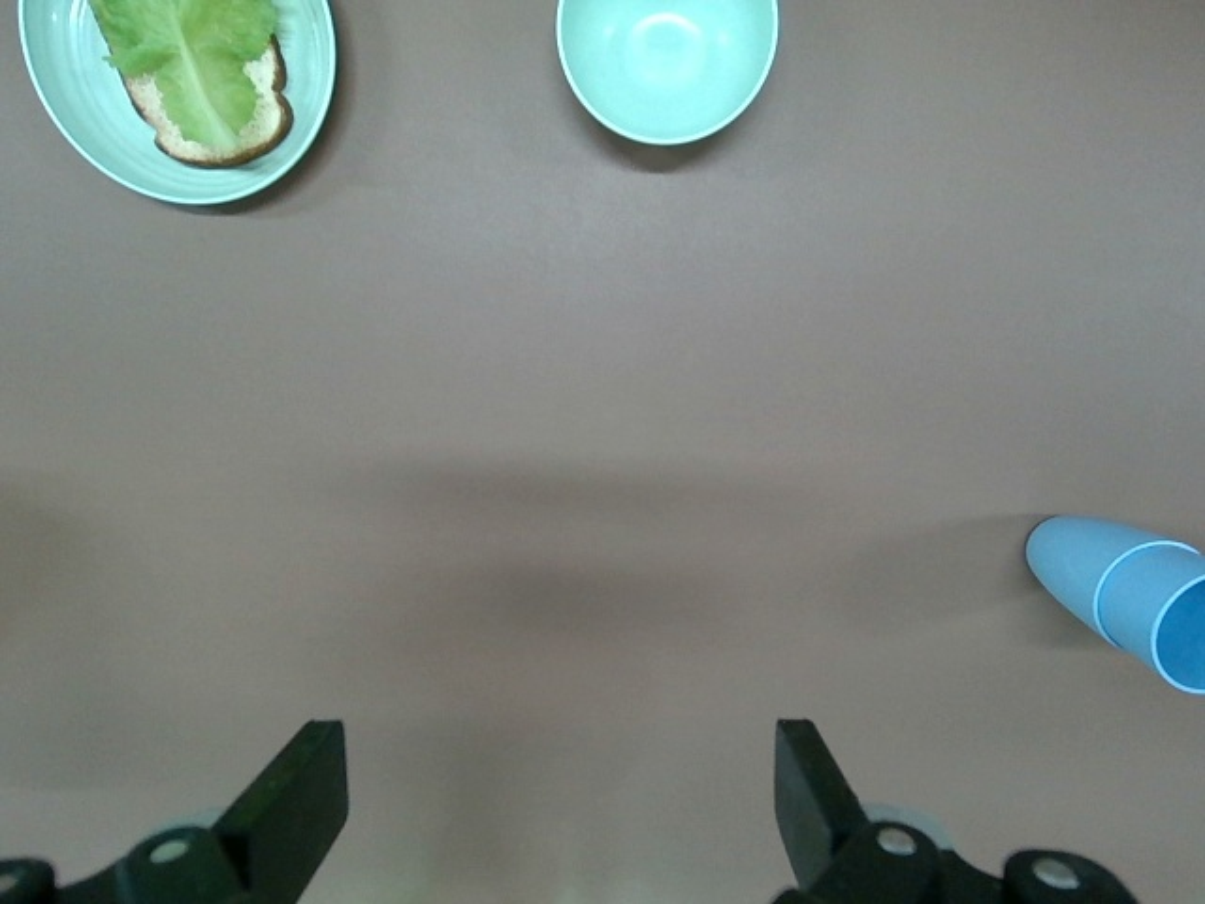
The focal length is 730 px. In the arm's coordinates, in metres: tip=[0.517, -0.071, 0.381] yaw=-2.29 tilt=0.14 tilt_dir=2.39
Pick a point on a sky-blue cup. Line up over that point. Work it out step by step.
Sky-blue cup: at (1132, 582)
Where the gripper would land: (596, 424)
Offset right in the image ≈ 0.332 m
Offset up in the image ≈ -0.084 m
Image right, in the arm's axes = (cos(yaw), sin(yaw)) = (cos(-2.29), sin(-2.29)) = (-0.659, -0.752)
Image up, in the arm's axes = (-sin(yaw), cos(yaw)) = (0.752, -0.659)
Move = offset right × image right + offset up × image up = 0.332 × (-0.659, -0.752) + (-0.084) × (0.752, -0.659) = (-0.282, -0.194) m
Goal = tip + move = (0.517, -0.071) + (-0.282, -0.194) = (0.235, -0.265) m
Distance to move = √((-0.282)² + (-0.194)²) = 0.342 m
Lined up to begin with (within 0.02 m)? 0.342 ≥ 0.02, so no
